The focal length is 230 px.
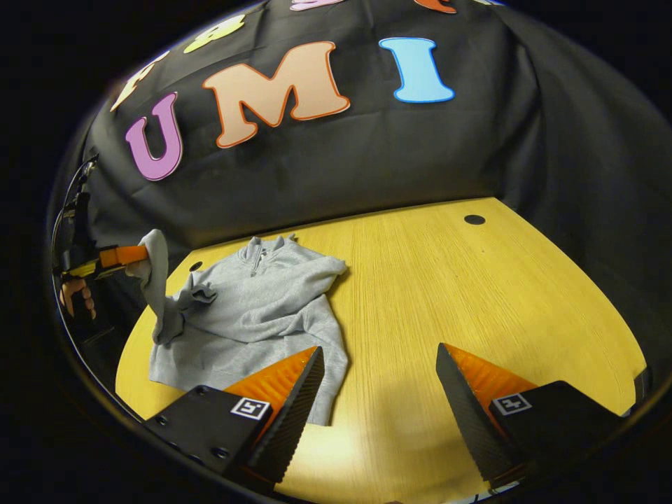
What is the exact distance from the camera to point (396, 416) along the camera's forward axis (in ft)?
0.606

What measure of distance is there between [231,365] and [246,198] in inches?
20.37

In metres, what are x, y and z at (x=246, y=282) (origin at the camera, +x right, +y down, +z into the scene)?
(-0.208, 0.076, 0.483)

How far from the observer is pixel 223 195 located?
617mm

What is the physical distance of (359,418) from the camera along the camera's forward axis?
7.69 inches

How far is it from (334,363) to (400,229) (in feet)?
1.305

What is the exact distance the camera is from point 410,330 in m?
0.289

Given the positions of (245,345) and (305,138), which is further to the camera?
(305,138)

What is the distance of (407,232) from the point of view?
1.713 feet

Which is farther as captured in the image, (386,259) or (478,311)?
(386,259)

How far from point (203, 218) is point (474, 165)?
2.876 feet

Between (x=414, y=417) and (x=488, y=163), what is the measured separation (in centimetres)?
71.7

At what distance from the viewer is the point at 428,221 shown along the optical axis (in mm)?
539

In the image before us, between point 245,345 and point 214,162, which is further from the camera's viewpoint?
point 214,162

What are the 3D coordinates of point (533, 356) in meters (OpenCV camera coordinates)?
(0.241, 0.154, 0.173)

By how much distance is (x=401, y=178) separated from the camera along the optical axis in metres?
0.571

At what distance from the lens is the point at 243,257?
0.588 m

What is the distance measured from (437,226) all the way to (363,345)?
0.376 metres

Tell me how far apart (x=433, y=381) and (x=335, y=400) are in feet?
0.409

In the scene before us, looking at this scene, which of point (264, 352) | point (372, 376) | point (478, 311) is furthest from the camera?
point (264, 352)

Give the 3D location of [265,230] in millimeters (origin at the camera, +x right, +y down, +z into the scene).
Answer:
(-231, -78, 707)

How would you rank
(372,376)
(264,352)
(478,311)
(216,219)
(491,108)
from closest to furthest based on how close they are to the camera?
(372,376)
(478,311)
(264,352)
(491,108)
(216,219)

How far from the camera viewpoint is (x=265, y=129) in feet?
1.632
